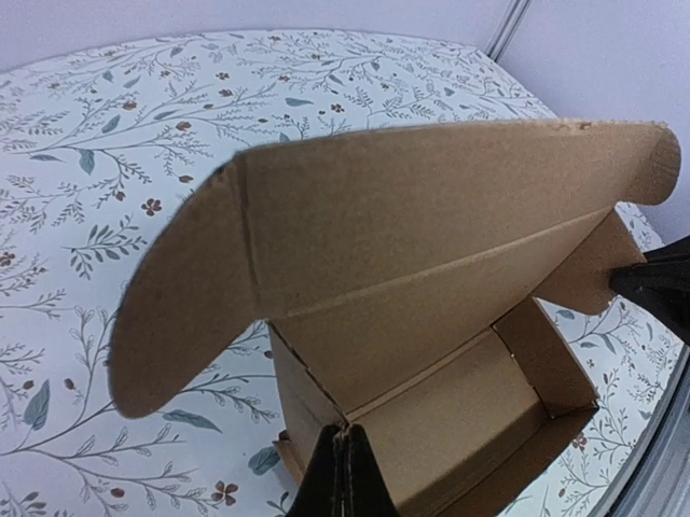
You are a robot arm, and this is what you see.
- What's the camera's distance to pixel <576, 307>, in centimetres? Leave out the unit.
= 19.5
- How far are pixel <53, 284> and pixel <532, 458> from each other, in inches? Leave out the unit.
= 13.6
